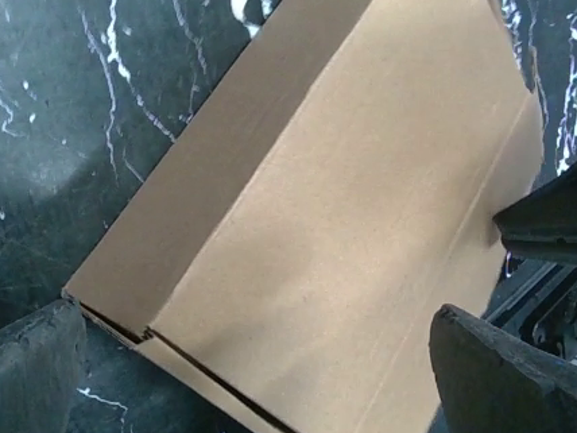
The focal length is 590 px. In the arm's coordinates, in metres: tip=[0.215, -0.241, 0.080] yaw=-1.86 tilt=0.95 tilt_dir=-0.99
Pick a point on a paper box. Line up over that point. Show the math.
Paper box: at (337, 185)
Where the gripper would land: (221, 302)
Error right in the picture ≈ 0.045 m
Error up in the picture ≈ 0.029 m
Picture right, in the arm's axes = (cos(yaw), sin(yaw)) = (cos(-1.86), sin(-1.86)) = (-0.285, -0.958)
Picture up, in the arm's axes = (-sin(yaw), cos(yaw)) = (0.958, -0.285)
Move = error right × picture right + error up × picture up = 0.045 × (-0.285, -0.958) + 0.029 × (0.958, -0.285) = (0.015, -0.051) m
Target = tip + move = (0.215, -0.241) + (0.015, -0.051) = (0.230, -0.292) m
Distance to move = √(0.015² + (-0.051)²) = 0.053 m
Lined up before moving (within 0.02 m)? 0.053 ≥ 0.02, so no
